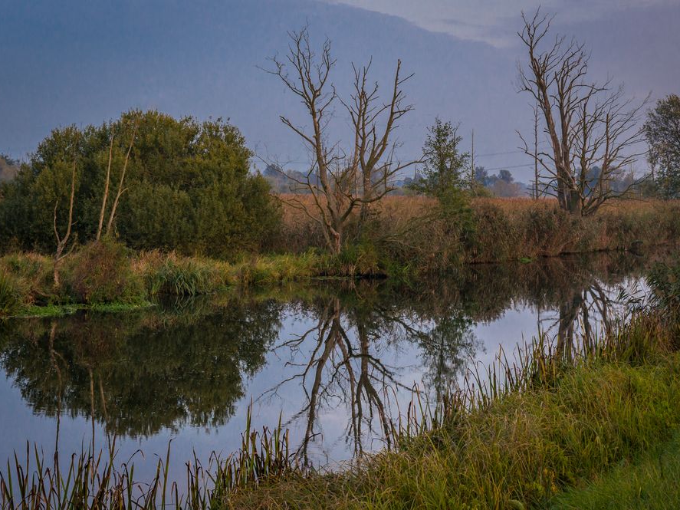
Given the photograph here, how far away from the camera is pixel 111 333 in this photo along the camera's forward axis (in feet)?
41.7

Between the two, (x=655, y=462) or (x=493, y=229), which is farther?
(x=493, y=229)

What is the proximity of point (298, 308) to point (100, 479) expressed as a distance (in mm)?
10399

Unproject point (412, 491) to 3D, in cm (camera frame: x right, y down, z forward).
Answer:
(51, 167, 473)

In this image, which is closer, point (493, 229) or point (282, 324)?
point (282, 324)

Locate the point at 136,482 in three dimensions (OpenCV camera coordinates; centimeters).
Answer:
(-176, 197, 583)

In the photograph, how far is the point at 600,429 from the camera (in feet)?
17.9

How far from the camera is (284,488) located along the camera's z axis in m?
5.05

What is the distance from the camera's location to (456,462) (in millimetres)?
5231

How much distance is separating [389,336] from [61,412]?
6604 mm

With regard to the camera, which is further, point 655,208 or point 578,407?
point 655,208

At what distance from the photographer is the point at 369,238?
2339 centimetres

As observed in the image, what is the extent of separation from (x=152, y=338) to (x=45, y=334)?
6.39ft

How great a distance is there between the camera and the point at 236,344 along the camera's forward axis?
1216cm

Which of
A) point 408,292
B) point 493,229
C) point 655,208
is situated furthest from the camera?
point 655,208

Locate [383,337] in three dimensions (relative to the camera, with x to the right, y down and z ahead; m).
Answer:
(0.84, 1.60, 12.91)

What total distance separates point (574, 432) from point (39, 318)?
464 inches

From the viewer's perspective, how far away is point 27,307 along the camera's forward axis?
1452 cm

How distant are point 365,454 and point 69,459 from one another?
9.87 ft

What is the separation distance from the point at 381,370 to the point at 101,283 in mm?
8296

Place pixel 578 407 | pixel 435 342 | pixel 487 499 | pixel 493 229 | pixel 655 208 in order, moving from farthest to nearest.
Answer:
pixel 655 208
pixel 493 229
pixel 435 342
pixel 578 407
pixel 487 499

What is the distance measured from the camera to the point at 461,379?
9432 millimetres

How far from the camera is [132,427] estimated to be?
7464 millimetres
